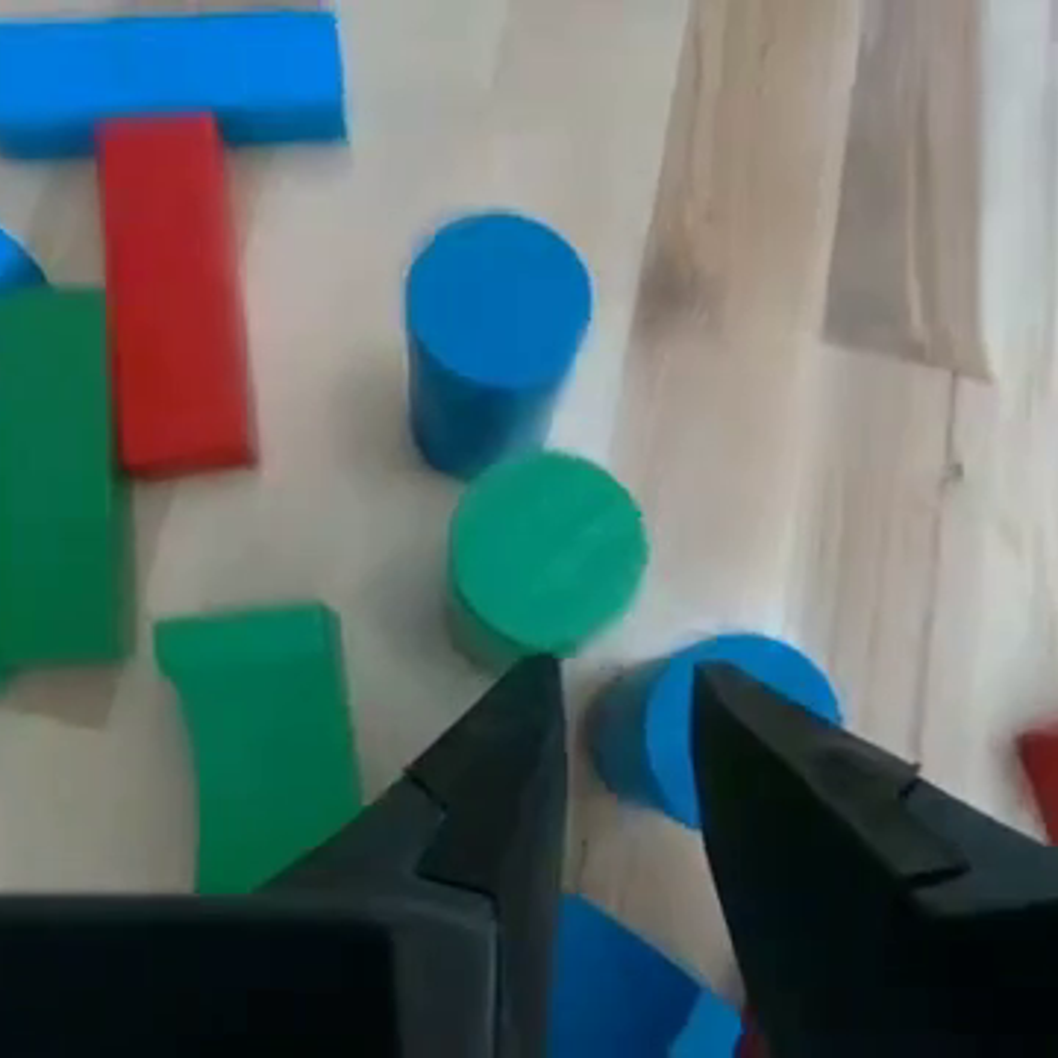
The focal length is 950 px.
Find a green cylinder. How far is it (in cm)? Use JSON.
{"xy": [551, 553], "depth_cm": 14.2}
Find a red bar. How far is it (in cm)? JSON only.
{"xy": [177, 280], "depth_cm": 19.1}
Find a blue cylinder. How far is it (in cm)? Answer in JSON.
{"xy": [498, 310], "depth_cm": 14.8}
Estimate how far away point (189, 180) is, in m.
0.20
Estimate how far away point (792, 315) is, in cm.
21.8
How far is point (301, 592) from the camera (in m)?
0.19
